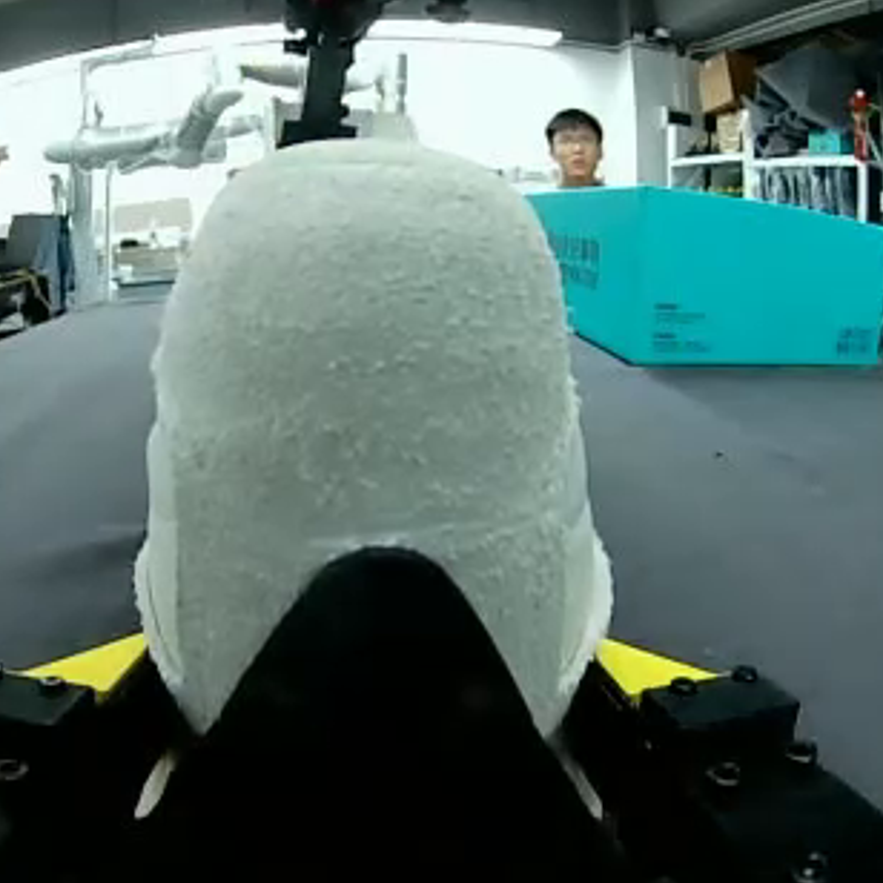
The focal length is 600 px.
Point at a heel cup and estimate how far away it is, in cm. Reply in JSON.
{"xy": [371, 408], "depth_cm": 7.1}
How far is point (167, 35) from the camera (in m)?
4.012
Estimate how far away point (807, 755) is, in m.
0.056
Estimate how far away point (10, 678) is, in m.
0.073
